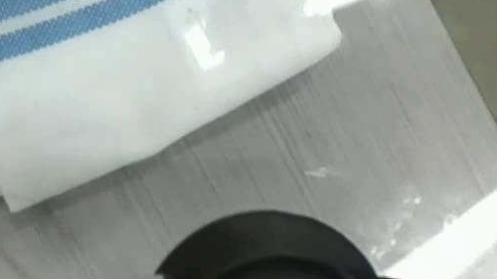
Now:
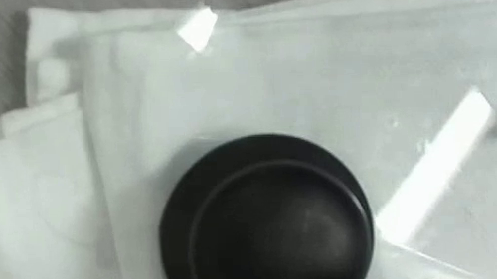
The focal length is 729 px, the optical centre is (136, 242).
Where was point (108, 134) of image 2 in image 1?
out of view
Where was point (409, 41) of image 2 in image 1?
out of view
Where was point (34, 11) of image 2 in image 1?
out of view
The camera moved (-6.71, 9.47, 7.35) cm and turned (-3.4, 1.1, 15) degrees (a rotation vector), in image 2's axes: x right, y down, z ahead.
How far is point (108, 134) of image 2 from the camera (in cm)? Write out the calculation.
In image 1: out of view, so can't triangulate
Depth by eye ≈ 21.8 cm
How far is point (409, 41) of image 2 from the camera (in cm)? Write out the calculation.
In image 1: out of view, so can't triangulate
Depth by eye ≈ 22.8 cm
